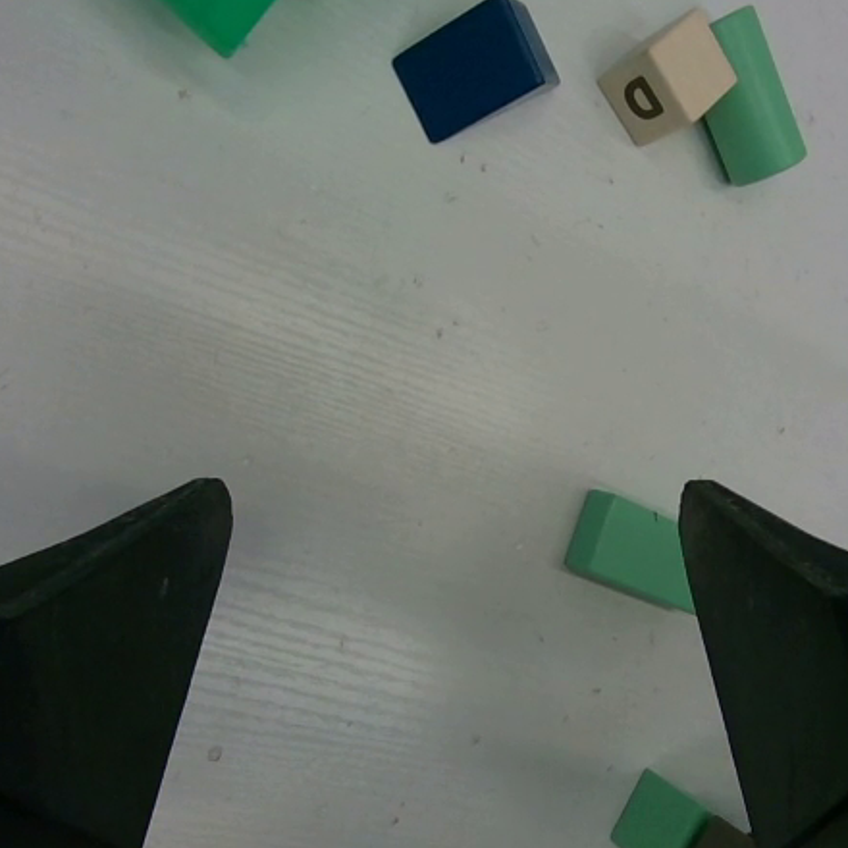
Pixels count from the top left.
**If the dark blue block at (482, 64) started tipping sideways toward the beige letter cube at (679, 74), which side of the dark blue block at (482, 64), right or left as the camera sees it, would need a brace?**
right

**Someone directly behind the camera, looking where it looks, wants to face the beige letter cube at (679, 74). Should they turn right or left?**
right

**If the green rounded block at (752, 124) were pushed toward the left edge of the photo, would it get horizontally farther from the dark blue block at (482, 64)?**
no

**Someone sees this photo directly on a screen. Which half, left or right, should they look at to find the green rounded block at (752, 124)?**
right

